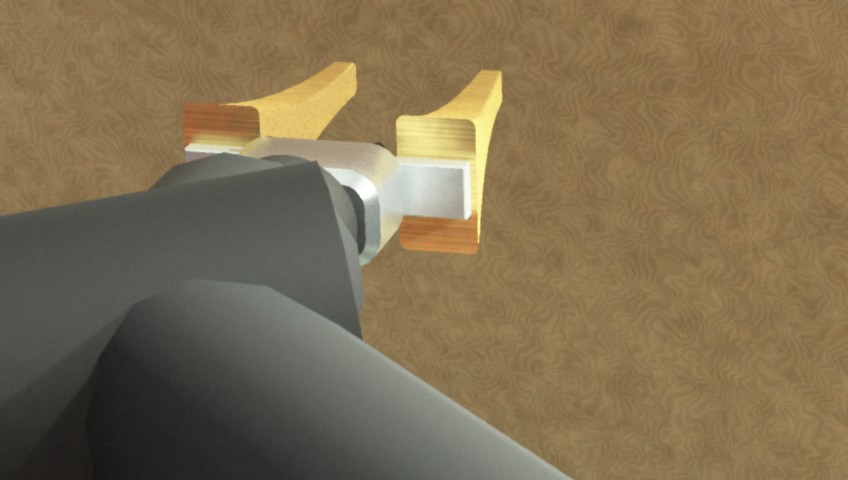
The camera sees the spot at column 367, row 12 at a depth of 1188 mm.
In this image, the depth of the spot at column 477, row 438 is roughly 713 mm.
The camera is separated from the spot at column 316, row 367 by 749 mm.
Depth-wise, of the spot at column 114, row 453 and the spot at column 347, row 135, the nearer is the spot at column 114, row 453.
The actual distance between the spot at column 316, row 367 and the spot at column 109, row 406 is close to 65 mm.
